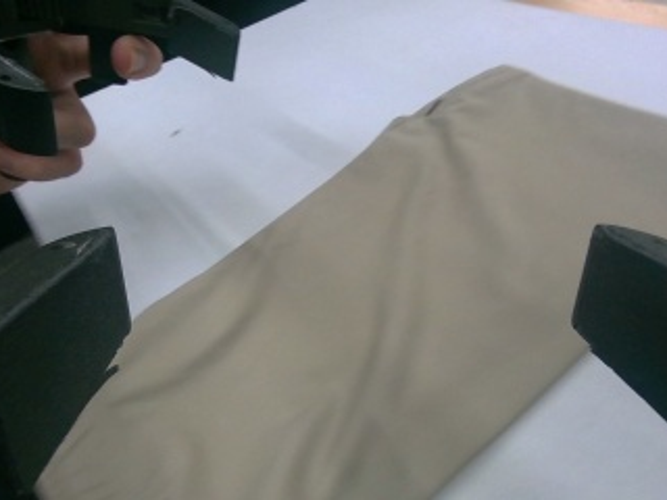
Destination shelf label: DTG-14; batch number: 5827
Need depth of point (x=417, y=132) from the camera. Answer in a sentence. That's 13.1 inches.
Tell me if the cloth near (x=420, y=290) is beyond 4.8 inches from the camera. Yes
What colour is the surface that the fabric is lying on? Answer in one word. White
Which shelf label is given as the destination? The destination shelf label is DTG-14.
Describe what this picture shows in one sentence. A tan garment or piece of fabric lies on a white surface between two dark gripper jaws, with a hand holding a dark device at the upper left.
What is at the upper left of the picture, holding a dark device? A person's hand
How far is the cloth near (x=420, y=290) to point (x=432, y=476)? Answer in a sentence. My estimate is 3.5 inches.
